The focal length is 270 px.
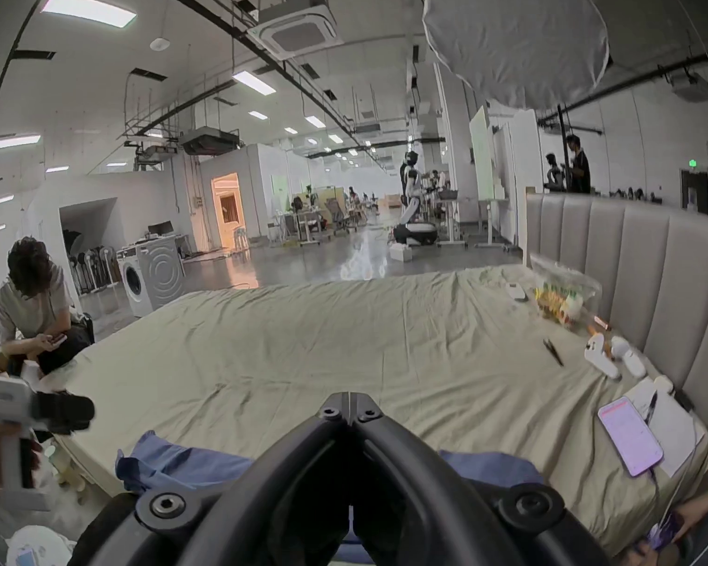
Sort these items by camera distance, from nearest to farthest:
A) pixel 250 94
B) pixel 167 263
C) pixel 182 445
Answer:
1. pixel 182 445
2. pixel 167 263
3. pixel 250 94

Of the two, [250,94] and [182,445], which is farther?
[250,94]

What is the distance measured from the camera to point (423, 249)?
12.995ft

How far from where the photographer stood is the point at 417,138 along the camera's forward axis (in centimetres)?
679.6

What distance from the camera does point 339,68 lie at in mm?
5962

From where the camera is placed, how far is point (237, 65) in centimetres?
391.9

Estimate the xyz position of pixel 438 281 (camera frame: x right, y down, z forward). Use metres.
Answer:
(0.354, -0.005, 1.077)

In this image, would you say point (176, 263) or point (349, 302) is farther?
point (176, 263)

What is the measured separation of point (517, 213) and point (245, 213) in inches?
269.12

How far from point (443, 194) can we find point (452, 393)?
3993 mm

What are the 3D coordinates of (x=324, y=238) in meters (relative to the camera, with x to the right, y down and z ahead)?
(-0.708, -1.057, 6.258)

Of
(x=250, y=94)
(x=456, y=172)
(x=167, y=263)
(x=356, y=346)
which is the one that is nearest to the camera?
(x=356, y=346)

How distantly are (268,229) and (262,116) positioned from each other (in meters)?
3.671

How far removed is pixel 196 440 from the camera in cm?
39.1

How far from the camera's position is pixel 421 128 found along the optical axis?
6676 millimetres

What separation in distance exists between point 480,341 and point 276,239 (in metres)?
6.946

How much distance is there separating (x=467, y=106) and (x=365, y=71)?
3318mm

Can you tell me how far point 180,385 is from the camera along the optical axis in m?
0.563

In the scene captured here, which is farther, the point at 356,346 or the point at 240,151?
the point at 240,151

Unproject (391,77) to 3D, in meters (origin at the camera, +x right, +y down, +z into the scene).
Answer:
(1.135, -6.157, 6.326)

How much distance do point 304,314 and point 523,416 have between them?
75.0 centimetres

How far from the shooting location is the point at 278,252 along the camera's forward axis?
5595 mm

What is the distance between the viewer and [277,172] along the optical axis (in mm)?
7289
